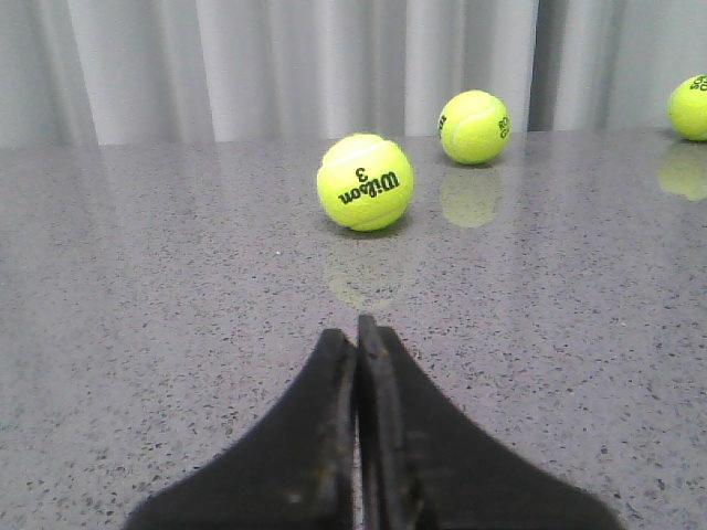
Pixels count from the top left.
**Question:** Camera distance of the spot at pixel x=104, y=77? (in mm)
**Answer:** Roughly 634 mm from the viewpoint.

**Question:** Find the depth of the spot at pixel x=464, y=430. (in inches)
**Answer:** Somewhere near 3.1 in.

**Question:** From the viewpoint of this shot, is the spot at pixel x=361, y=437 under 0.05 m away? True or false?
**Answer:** false

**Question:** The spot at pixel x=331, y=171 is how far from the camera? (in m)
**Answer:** 0.362 m from the camera.

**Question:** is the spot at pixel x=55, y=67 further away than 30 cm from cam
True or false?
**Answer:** true

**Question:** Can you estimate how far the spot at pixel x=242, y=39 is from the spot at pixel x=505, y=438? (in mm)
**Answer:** It comes to 544 mm.

